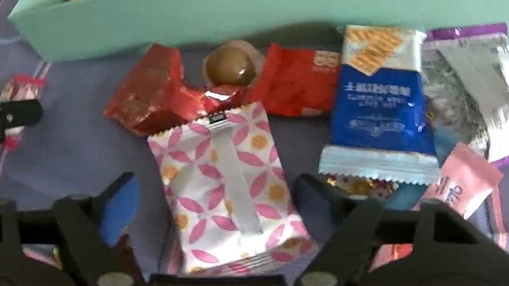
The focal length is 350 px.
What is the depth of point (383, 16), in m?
0.183
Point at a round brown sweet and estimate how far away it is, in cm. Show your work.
Position in the image: (230, 68)
Edge pixels: (203, 63), (263, 64)
Size in the image = sqrt((263 - 203)^2 + (64 - 63)^2) = 60 px
Real size: about 3.7 cm
Distance from the camera = focal length * real size / size in the image = 350 * 3.7 / 60 = 21.6 cm
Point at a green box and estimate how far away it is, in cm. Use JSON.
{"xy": [249, 7], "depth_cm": 19.6}
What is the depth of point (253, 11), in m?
0.197
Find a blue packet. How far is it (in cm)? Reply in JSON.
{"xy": [380, 106], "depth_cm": 14.5}
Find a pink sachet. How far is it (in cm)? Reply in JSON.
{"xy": [463, 185], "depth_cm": 11.7}
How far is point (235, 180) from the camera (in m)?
0.159
